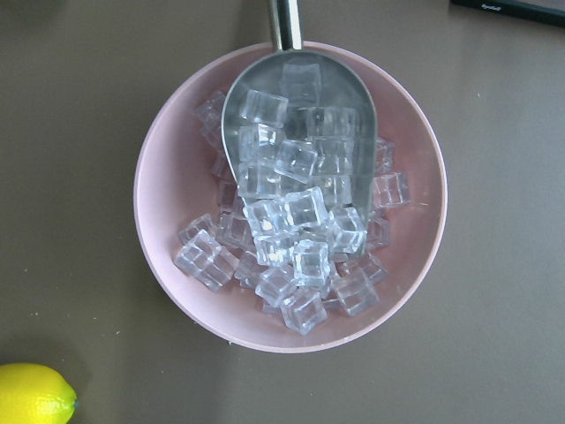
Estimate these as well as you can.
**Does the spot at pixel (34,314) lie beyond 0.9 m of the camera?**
Nope.

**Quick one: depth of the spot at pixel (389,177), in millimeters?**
About 305 mm.

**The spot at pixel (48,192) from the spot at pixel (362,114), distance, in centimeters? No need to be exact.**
About 28 cm.

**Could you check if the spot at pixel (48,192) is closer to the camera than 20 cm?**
Nope.

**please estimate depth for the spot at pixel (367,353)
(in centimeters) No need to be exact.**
About 36 cm.

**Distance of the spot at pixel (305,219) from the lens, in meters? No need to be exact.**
About 0.27 m.

